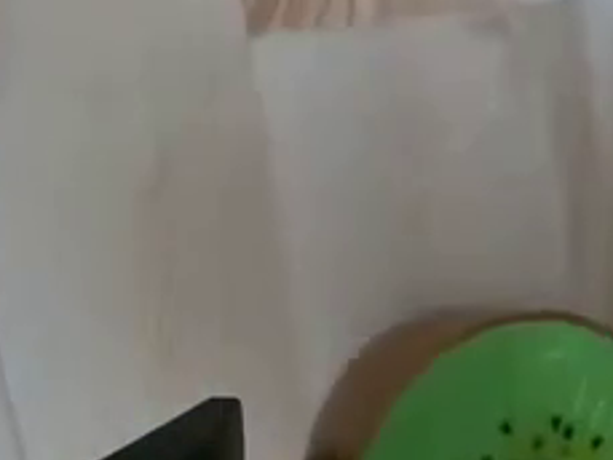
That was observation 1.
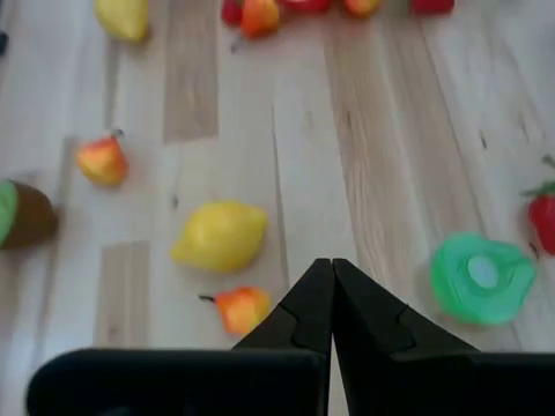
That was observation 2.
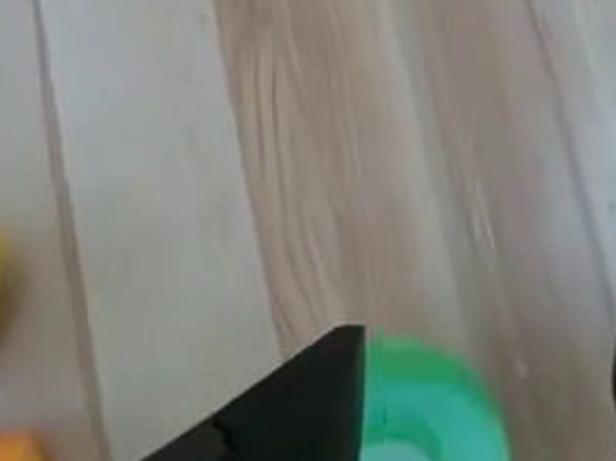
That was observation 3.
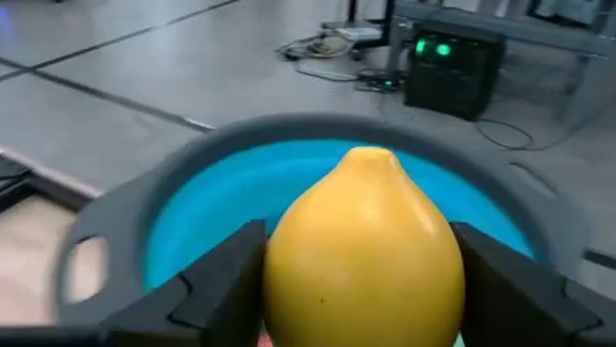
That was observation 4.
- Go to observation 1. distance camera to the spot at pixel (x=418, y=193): 12 centimeters
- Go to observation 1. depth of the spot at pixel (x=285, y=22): 11 centimeters
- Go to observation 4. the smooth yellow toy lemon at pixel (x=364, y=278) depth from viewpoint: 8 centimeters
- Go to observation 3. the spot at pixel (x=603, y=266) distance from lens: 17 centimeters
